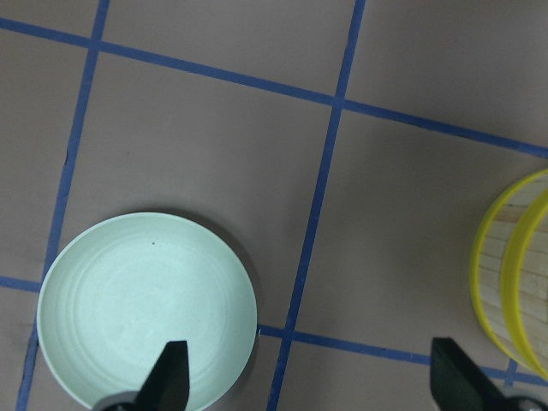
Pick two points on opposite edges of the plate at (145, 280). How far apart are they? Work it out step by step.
Real size ≈ 20.1 cm
Opposite edges: (38, 308), (256, 313)
Size in the image = √((256 - 38)² + (313 - 308)²) = 218 px
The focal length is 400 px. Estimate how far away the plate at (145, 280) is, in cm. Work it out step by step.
Depth = focal length × real size / size in the image = 400 × 20.1 / 218 = 36.9 cm
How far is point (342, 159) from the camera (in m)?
0.403
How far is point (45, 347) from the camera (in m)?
0.366
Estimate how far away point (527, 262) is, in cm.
33.2
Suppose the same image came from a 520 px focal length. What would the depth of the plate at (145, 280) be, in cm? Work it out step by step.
Depth = focal length × real size / size in the image = 520 × 20.1 / 218 = 47.9 cm
